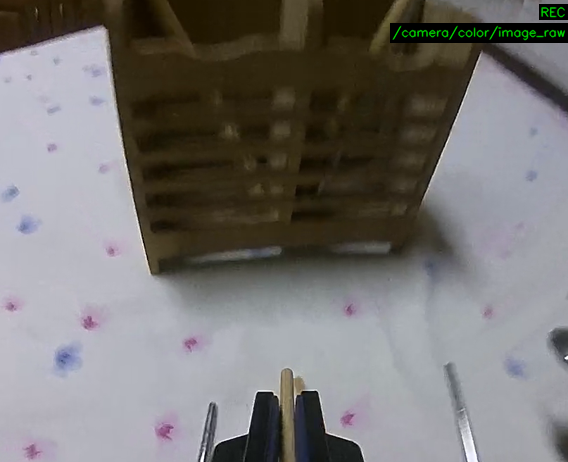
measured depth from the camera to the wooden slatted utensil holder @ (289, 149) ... 7.1 inches
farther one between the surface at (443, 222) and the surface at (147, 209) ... the surface at (443, 222)
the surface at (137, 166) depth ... 6.6 inches
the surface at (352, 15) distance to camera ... 7.9 inches
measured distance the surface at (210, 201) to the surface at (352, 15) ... 4.6 inches
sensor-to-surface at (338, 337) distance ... 7.7 inches
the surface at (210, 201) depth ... 7.5 inches
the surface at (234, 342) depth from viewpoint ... 7.4 inches
